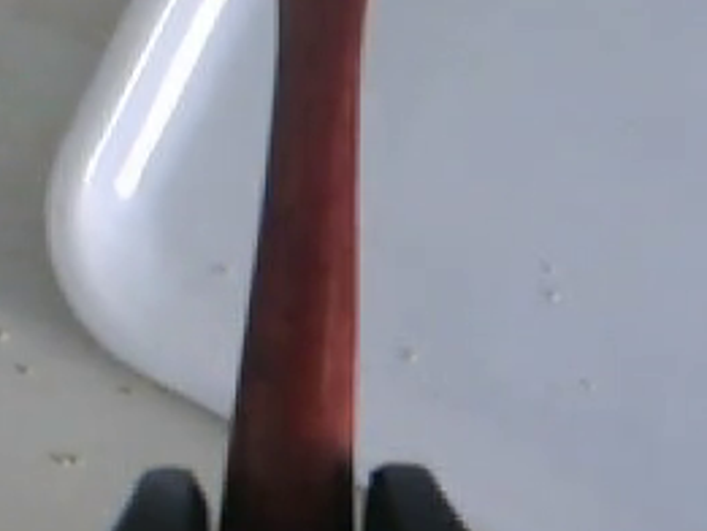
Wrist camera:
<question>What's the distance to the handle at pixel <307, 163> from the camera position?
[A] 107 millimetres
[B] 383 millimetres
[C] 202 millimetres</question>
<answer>[A]</answer>
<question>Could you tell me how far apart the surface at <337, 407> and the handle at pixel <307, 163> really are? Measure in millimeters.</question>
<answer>19 millimetres</answer>
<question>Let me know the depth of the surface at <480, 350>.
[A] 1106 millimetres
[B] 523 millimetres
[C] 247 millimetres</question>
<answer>[C]</answer>
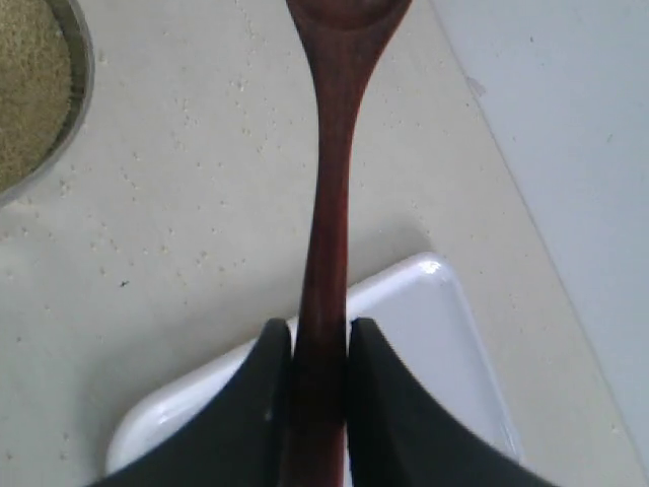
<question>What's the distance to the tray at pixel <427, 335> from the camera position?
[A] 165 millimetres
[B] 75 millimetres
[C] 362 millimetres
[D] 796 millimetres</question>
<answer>[C]</answer>
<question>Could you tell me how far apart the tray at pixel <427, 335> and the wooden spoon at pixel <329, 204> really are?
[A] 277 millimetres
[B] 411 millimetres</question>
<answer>[A]</answer>
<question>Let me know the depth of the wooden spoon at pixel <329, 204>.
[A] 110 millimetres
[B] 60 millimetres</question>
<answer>[A]</answer>
